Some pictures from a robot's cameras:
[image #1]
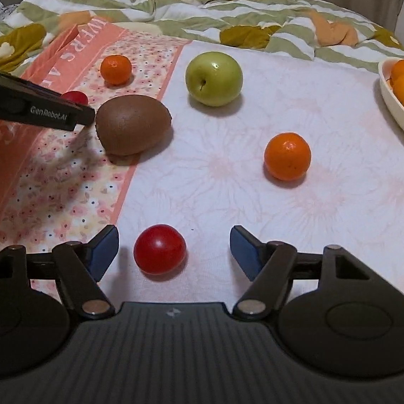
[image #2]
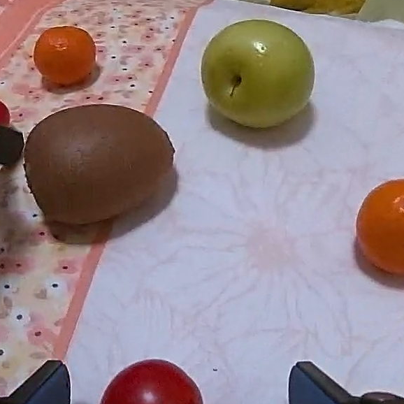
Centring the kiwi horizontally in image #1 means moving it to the right.
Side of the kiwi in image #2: left.
